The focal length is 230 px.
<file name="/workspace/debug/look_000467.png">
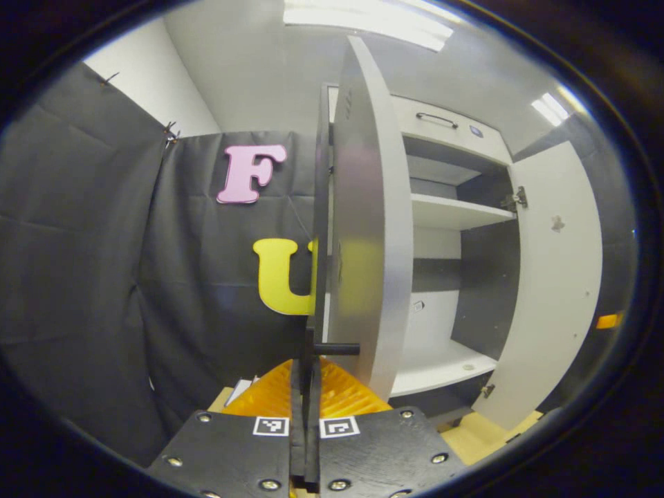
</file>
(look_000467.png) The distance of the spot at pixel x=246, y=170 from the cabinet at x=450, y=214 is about 32.5 inches.
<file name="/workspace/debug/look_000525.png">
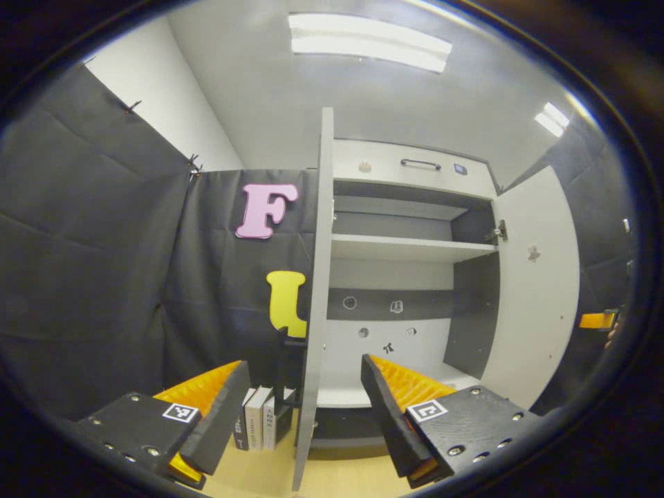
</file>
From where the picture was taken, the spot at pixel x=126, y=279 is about 23.5 inches away.
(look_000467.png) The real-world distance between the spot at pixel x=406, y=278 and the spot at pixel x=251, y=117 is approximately 113.4 inches.
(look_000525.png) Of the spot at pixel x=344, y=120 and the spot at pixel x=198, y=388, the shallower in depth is the spot at pixel x=198, y=388.
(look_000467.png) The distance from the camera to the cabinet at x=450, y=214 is 18.9 inches.
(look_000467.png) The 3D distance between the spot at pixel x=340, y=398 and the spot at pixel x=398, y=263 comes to 3.2 inches.
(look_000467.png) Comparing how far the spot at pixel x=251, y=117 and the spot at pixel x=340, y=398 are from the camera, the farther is the spot at pixel x=251, y=117.
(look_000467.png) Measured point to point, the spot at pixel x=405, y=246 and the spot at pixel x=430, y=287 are 27.7 inches apart.
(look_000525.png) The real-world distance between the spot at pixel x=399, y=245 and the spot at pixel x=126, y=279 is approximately 39.2 inches.
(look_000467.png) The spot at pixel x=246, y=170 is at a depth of 34.3 inches.
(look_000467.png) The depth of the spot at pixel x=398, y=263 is 4.4 inches.
